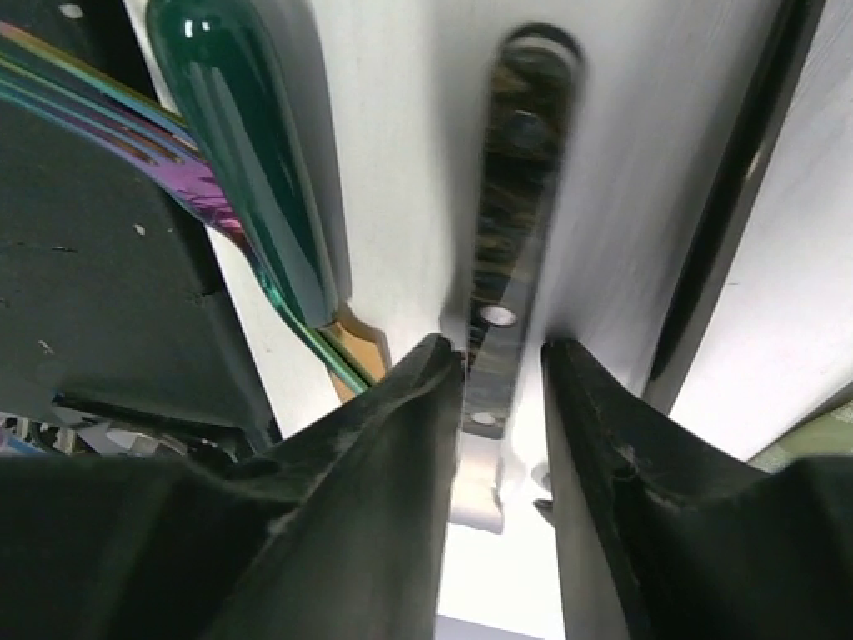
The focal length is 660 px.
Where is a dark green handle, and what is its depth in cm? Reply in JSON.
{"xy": [209, 37], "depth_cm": 8.1}
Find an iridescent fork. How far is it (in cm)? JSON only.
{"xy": [120, 120], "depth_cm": 10.3}
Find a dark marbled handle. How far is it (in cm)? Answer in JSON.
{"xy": [538, 67], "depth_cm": 8.7}
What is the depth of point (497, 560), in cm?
33.1
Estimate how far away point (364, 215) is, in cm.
12.4
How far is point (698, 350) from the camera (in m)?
0.138
